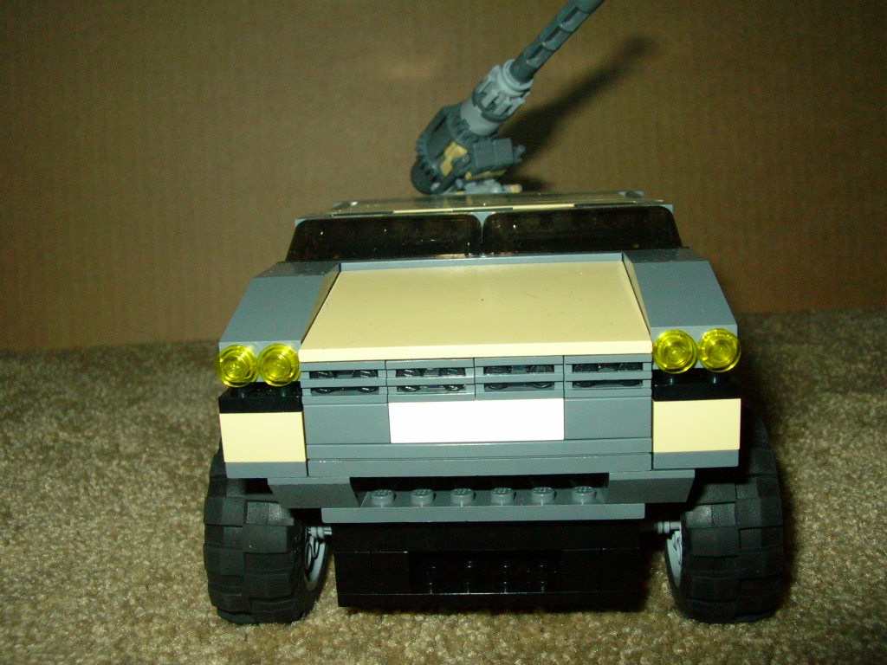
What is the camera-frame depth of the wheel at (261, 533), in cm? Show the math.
Edge pixels: (219, 446), (220, 616)
Actual span parallel to the image plane ~ 4.4 cm
Apparent span = sqrt((220 - 219)**2 + (616 - 446)**2) = 170 px
Focal length ~ 920 px
Distance = focal length * actual span / apparent span = 920 * 4.4 / 170 = 23.8 cm
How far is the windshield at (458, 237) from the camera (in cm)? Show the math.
Edge pixels: (290, 242), (676, 227)
Actual span parallel to the image plane ~ 9.5 cm
Apparent span = sqrt((676 - 290)**2 + (242 - 227)**2) = 386 px
Distance = focal length * actual span / apparent span = 920 * 9.5 / 386 = 22.6 cm
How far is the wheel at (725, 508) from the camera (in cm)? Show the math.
Edge pixels: (746, 412), (759, 618)
Actual span parallel to the image plane ~ 5.1 cm
Apparent span = sqrt((759 - 746)**2 + (618 - 412)**2) = 206 px
Distance = focal length * actual span / apparent span = 920 * 5.1 / 206 = 22.8 cm
